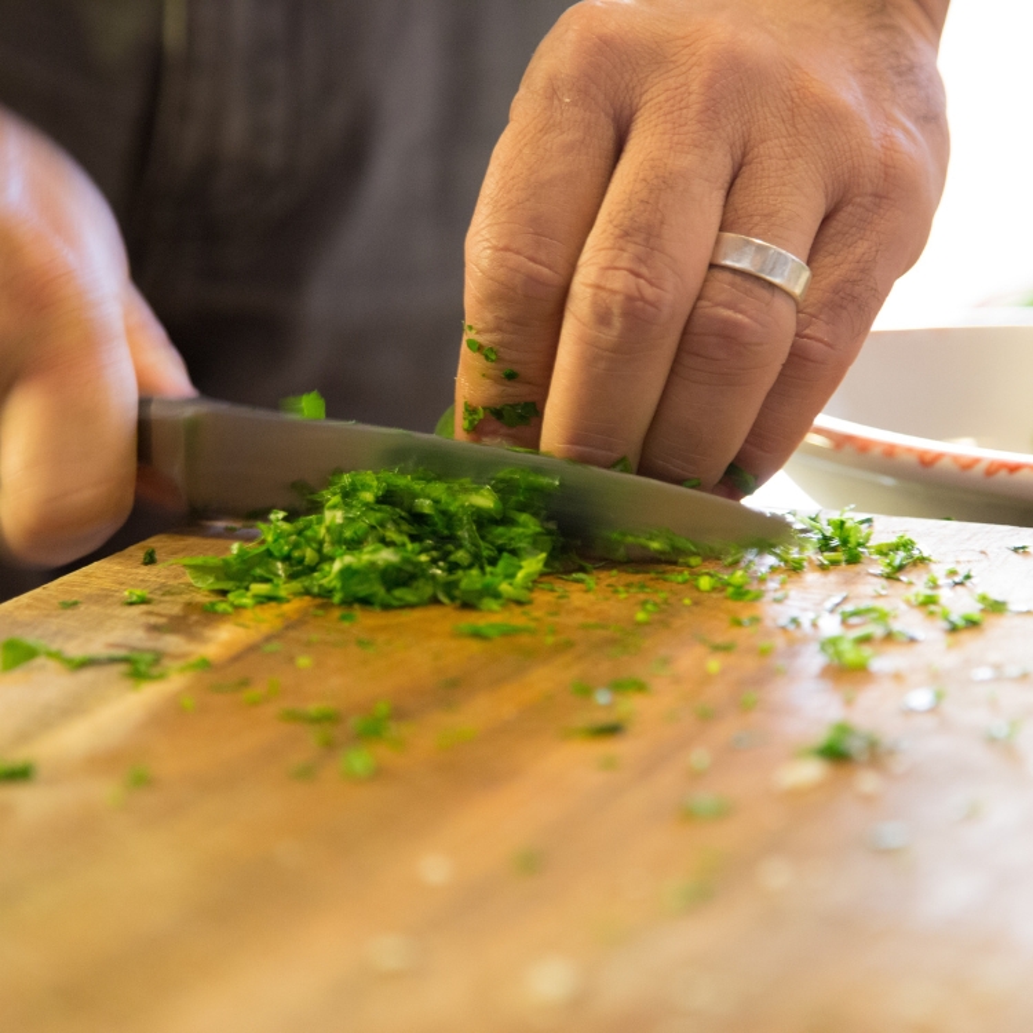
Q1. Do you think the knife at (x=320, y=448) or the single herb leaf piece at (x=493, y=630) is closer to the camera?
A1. The single herb leaf piece sits closer.

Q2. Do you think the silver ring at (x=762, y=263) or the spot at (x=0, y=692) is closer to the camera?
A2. The spot at (x=0, y=692) sits closer.

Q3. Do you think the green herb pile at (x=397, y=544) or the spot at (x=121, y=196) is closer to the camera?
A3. The green herb pile at (x=397, y=544) sits closer.

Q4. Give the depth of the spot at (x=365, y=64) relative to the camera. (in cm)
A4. Its depth is about 40.9 cm.

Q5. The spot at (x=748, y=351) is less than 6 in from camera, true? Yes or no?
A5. No

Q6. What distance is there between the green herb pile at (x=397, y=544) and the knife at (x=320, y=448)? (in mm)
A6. About 36 mm, straight-line.

